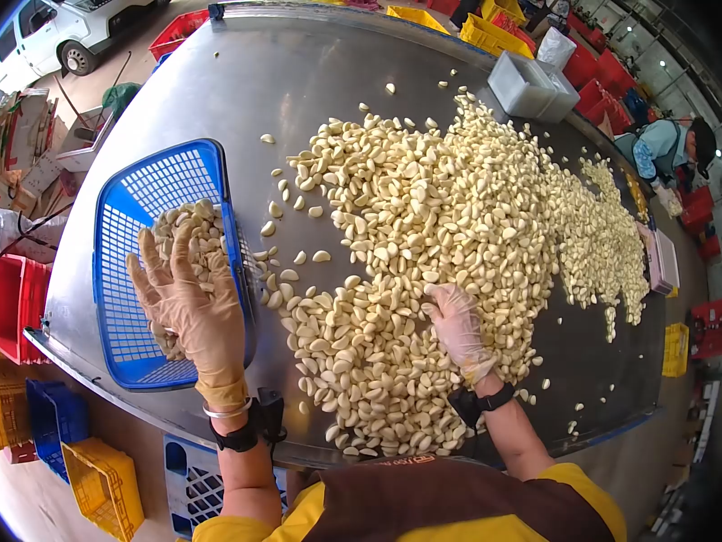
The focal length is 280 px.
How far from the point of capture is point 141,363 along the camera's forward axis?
302 mm

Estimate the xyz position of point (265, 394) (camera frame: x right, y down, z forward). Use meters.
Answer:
(-0.115, 0.150, 0.297)

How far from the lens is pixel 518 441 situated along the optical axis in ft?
1.037

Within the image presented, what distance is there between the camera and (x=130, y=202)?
34.1cm

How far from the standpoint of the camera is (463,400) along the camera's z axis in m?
0.387

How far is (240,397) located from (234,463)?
0.111 metres

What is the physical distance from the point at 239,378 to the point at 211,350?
0.128ft

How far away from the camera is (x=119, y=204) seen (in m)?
0.322

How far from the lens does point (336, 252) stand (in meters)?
0.498

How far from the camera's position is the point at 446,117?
0.642 meters

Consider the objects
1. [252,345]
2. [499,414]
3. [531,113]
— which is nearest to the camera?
[252,345]

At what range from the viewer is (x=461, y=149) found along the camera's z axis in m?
0.556

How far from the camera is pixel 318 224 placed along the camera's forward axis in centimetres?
50.3

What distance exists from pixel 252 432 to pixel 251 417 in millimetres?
20

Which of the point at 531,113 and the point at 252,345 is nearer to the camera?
the point at 252,345

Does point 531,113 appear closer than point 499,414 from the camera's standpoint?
No

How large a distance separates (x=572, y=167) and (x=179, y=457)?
2.091 metres

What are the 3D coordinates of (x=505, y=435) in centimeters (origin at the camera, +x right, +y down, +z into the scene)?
(22.9, 25.5, 33.5)

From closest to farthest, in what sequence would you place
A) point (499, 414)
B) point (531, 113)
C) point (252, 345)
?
point (252, 345), point (499, 414), point (531, 113)

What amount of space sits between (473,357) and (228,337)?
1.111 ft

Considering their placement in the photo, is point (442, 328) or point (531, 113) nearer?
point (442, 328)

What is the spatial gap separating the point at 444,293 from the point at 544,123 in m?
0.837

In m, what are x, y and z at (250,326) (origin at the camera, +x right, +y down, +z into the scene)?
(-0.122, 0.061, 0.287)
